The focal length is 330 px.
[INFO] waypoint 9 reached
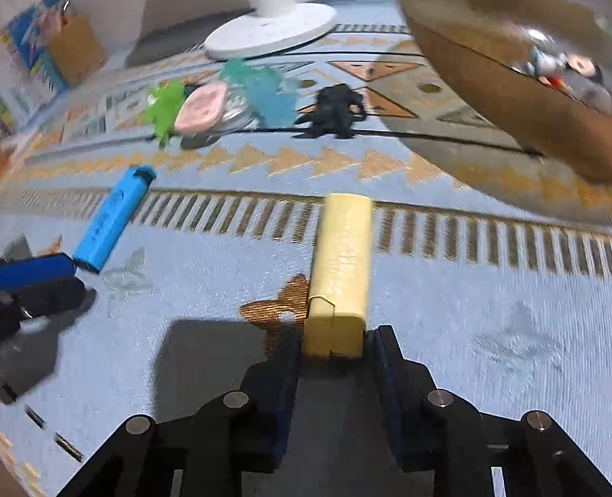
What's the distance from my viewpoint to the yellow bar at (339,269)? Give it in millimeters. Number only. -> 139
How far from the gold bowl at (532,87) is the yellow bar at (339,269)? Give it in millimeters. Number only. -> 120
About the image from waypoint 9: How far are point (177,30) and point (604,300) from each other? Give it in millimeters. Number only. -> 591
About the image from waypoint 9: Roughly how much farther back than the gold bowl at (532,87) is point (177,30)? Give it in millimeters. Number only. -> 303
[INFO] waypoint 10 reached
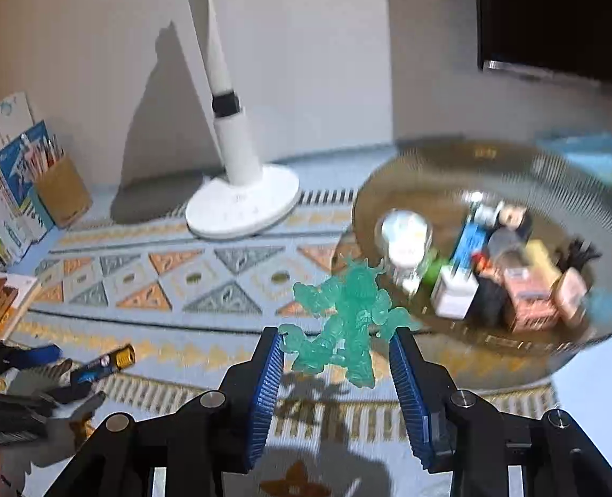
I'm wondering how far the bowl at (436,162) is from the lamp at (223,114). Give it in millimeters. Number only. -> 262
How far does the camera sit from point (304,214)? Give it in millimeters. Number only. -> 385
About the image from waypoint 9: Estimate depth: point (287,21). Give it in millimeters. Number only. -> 303
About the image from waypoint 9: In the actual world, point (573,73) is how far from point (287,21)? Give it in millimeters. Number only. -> 293
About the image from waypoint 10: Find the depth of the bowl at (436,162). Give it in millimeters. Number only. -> 338
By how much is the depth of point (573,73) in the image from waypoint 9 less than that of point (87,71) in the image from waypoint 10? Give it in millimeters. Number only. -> 213
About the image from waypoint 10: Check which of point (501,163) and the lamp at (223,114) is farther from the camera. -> lamp at (223,114)
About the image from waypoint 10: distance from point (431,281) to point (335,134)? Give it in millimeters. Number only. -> 306
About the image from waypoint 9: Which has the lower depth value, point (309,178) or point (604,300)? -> point (604,300)
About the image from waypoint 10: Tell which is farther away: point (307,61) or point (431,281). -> point (307,61)
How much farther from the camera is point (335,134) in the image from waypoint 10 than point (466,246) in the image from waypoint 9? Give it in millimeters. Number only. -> 334
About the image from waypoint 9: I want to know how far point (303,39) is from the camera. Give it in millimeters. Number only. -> 282
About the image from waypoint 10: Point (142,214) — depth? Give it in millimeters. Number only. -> 463
